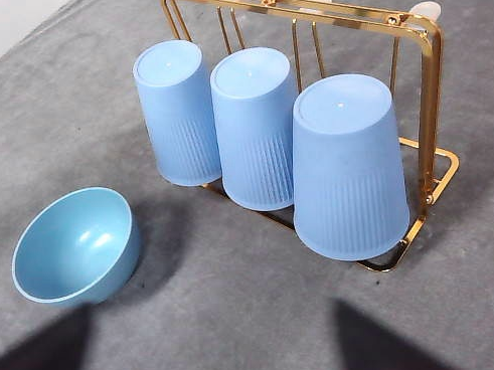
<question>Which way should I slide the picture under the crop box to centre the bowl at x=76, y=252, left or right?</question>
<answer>Right</answer>
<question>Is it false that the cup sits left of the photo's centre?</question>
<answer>No</answer>
